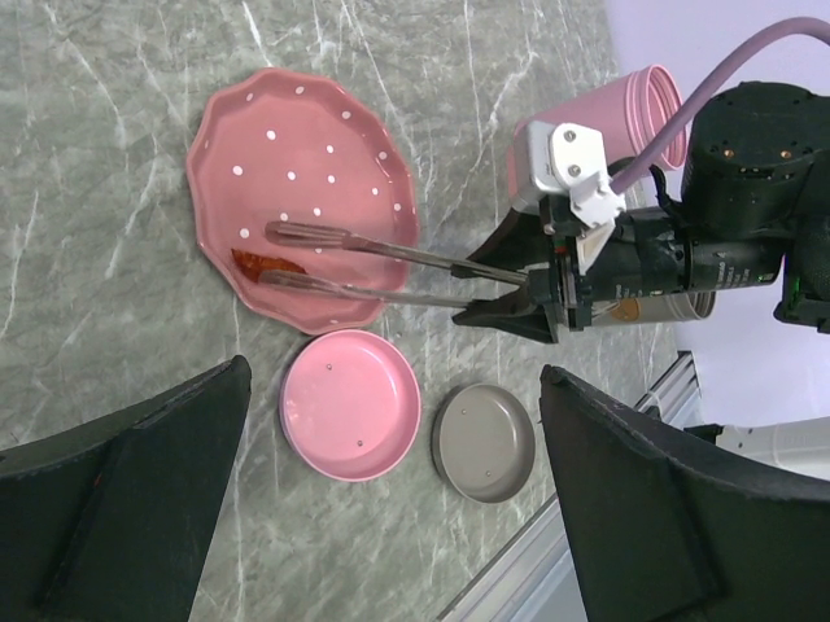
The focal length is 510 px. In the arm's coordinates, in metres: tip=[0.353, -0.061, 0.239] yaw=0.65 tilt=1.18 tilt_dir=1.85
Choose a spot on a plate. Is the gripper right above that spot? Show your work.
Plate: at (287, 148)
Where the gripper would land: (164, 382)
Offset right in the image ~ 0.065 m
Offset up in the image ~ 0.175 m
Image right, in the arm's axes = (cos(yaw), sin(yaw)) = (cos(0.65), sin(0.65)) = (0.796, 0.605)
Image up, in the arm's axes = (-sin(yaw), cos(yaw)) = (-0.605, 0.796)
Move = offset right * image right + offset up * image up = 0.065 * (0.796, 0.605) + 0.175 * (-0.605, 0.796) = (-0.054, 0.179) m
New position = tip + move = (0.353, -0.061) + (-0.054, 0.179) = (0.299, 0.118) m
Distance to move = sqrt((-0.054)**2 + 0.179**2) = 0.187 m
Lined up (within 0.02 m)? 0.187 >= 0.02, so no
